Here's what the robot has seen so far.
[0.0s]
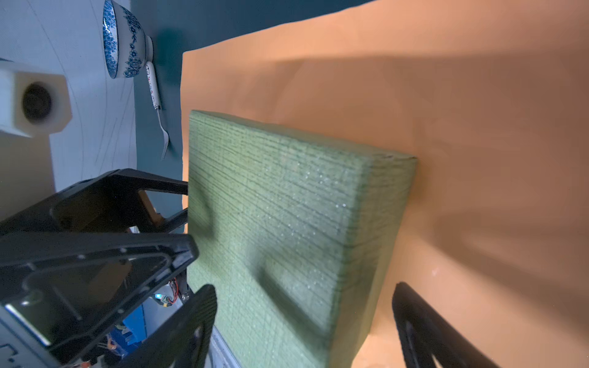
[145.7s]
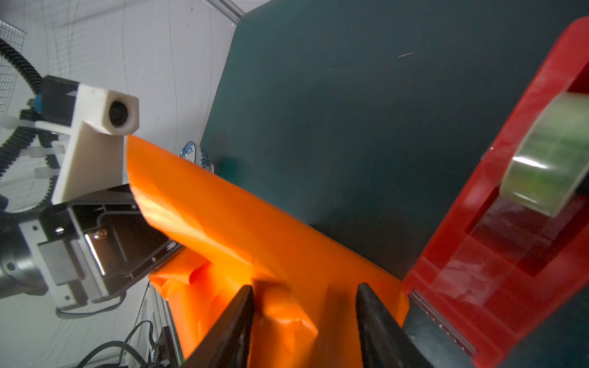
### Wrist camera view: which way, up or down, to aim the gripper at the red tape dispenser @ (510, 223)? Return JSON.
{"result": "up"}

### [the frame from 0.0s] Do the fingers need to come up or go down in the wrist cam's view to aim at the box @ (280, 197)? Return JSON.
{"result": "up"}

